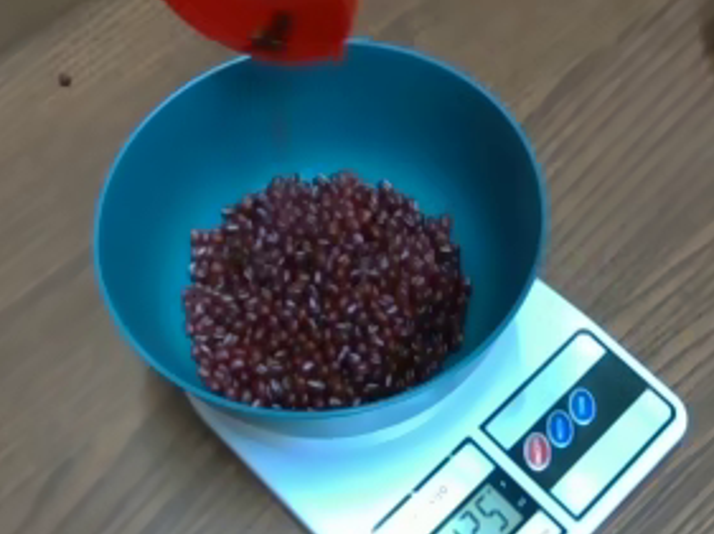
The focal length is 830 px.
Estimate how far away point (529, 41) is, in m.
0.469
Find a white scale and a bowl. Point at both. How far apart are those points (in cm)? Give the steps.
White scale: pixel (451, 502), depth ≈ 33.6 cm
Bowl: pixel (377, 113), depth ≈ 35.8 cm
Offset across the image ≈ 16.8 cm
Depth offset = 35.8 - 33.6 = 2.2 cm
Distance = √(offset across the image² + depth offset²) = √(16.8² + 2.2²) = 16.9 cm
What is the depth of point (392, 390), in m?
0.328
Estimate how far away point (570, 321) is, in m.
0.366
